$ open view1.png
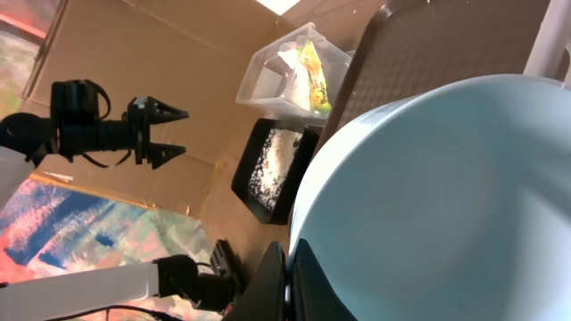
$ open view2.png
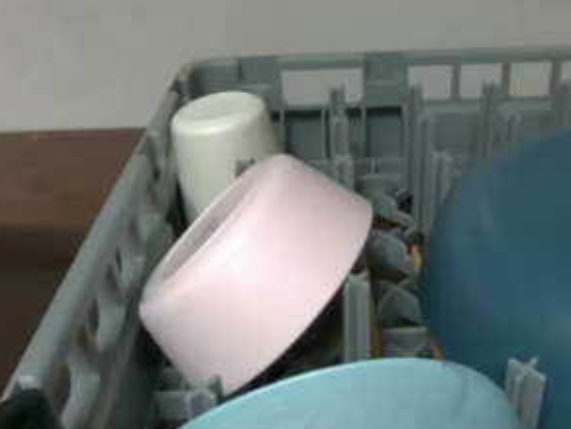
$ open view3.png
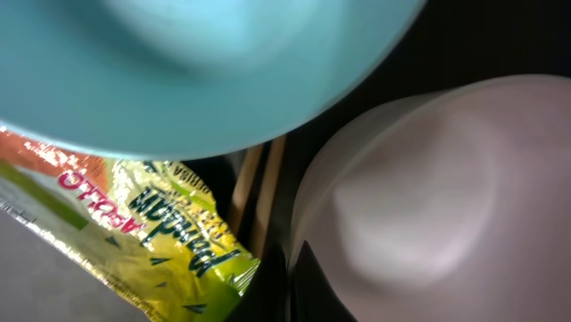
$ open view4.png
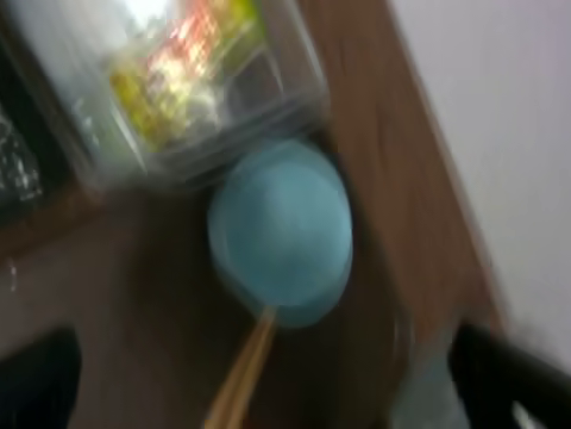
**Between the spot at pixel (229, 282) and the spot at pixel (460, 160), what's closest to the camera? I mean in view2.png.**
the spot at pixel (229, 282)

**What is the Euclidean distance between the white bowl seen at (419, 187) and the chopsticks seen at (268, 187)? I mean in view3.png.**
69 millimeters

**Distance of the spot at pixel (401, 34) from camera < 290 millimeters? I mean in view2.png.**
no

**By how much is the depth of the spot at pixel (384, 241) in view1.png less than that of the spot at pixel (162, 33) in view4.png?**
111 millimeters

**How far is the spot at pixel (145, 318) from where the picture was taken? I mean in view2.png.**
259 millimeters

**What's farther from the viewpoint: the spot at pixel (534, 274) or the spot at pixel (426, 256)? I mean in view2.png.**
the spot at pixel (426, 256)

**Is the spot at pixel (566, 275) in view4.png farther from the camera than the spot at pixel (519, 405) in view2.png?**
yes

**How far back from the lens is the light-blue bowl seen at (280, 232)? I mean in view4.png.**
281 millimeters

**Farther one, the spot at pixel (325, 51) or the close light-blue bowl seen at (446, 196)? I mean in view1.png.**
the spot at pixel (325, 51)

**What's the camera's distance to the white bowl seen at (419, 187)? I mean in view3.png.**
131 millimeters

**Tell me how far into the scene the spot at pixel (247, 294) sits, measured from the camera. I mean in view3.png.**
62 millimeters

